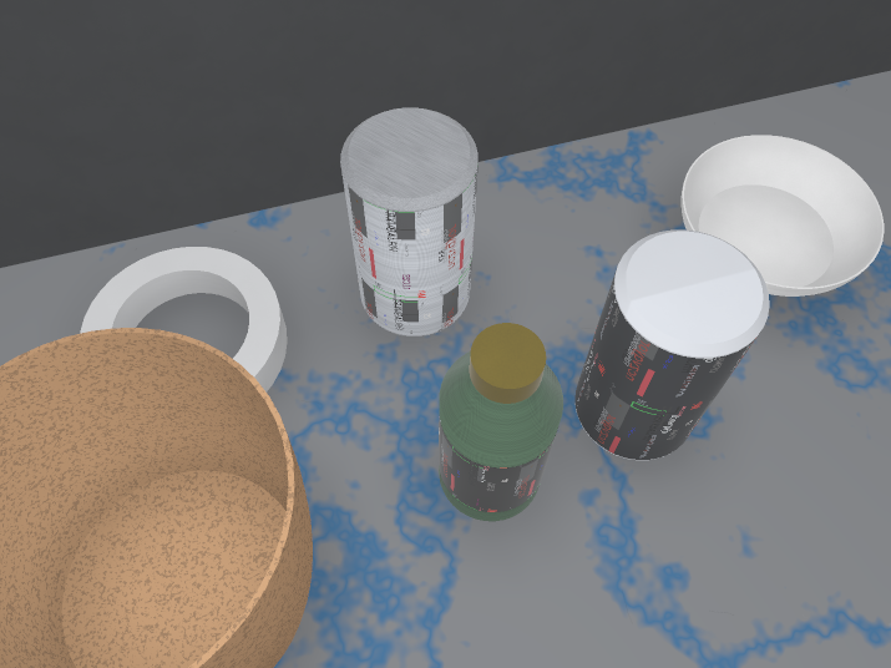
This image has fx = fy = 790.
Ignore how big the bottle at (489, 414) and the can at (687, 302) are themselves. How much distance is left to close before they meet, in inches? Approx. 1 inch.
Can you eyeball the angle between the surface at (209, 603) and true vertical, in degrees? Approx. 90 degrees.
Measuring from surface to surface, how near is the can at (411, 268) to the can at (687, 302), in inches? Approx. 3 inches.
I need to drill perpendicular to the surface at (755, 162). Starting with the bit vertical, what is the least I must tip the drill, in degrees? Approx. 53 degrees.
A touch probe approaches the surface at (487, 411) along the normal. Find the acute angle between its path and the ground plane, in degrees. Approx. 29 degrees.
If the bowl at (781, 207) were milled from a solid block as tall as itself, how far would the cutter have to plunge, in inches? Approx. 1 inch.
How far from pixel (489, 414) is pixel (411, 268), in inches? Approx. 4 inches.
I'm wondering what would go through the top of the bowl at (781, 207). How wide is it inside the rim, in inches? Approx. 5 inches.
